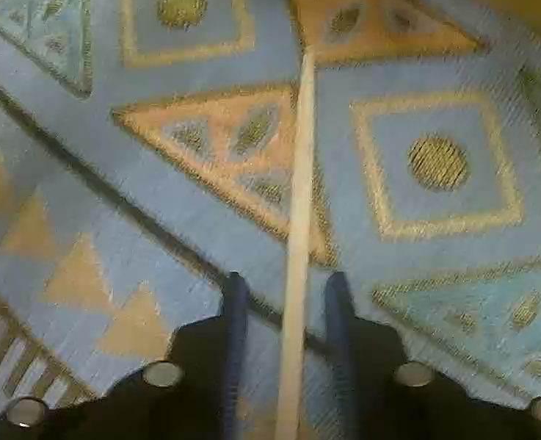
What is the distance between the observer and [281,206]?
0.137 metres

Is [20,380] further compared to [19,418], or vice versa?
[20,380]

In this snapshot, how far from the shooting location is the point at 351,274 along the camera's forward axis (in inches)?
5.23

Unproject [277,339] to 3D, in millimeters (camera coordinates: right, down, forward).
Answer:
(2, 36, 134)

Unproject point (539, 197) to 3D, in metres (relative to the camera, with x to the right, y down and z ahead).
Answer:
(0.086, -0.006, 0.126)

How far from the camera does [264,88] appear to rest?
142mm

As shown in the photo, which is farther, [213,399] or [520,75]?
[520,75]

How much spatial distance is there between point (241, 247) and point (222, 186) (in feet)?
0.065

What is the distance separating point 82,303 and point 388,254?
4.00 inches

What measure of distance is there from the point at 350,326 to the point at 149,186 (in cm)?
7.9

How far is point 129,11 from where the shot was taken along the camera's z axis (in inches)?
5.96

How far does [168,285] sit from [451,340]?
8.9 cm

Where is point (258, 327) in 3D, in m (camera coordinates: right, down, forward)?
(-0.004, 0.033, 0.135)

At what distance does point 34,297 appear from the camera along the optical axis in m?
0.147

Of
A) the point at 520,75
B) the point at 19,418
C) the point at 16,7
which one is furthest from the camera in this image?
the point at 16,7

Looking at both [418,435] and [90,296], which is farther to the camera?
[90,296]

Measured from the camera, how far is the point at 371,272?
0.132 m

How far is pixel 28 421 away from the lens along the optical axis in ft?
0.226

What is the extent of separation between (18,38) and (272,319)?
0.498ft

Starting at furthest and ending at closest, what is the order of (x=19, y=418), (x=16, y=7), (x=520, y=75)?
1. (x=16, y=7)
2. (x=520, y=75)
3. (x=19, y=418)

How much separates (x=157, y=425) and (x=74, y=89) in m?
0.125

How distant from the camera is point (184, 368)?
9.0 cm

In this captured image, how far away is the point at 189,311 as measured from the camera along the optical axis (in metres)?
0.139
